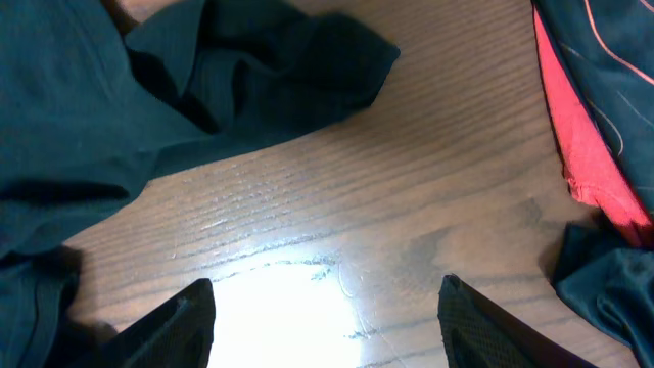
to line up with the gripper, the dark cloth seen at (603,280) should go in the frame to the left.
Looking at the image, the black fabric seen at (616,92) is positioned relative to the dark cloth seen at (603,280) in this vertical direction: up.
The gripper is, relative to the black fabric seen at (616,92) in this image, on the left.
